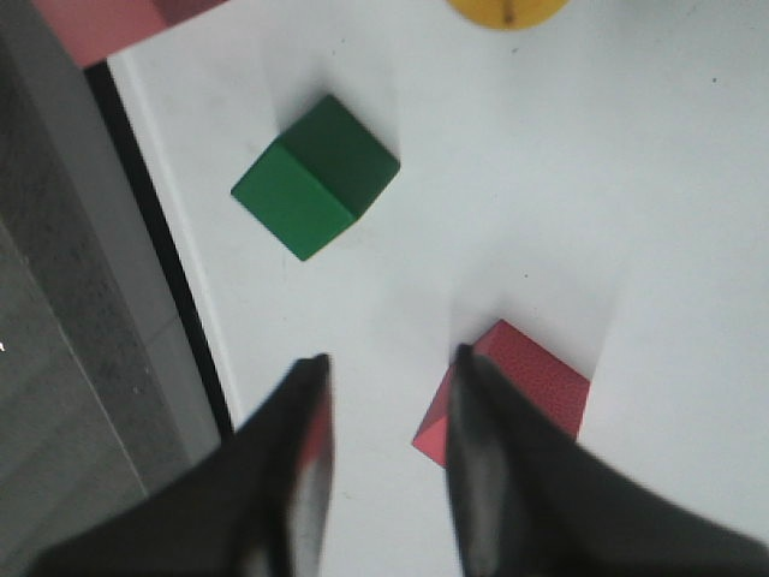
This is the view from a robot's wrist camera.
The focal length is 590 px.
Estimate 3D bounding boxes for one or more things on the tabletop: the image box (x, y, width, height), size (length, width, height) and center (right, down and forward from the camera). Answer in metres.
1. green block: [232, 96, 167, 165]; [0.048, 0.046, 0.051]; [-0.028, -0.053, 0.271] m

